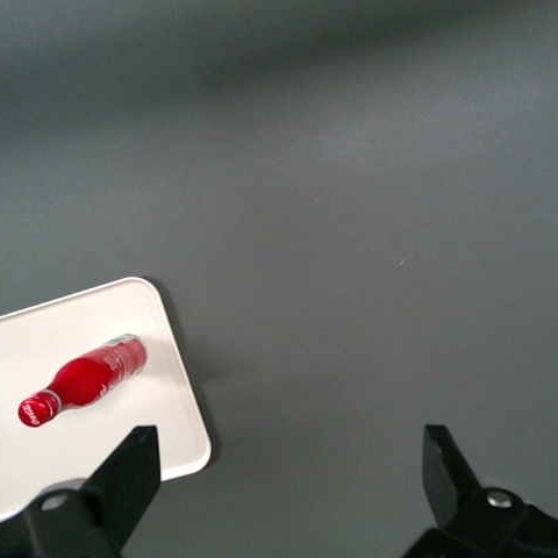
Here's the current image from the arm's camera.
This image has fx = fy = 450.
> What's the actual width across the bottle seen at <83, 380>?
0.050 m.
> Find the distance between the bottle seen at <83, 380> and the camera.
0.452 m.
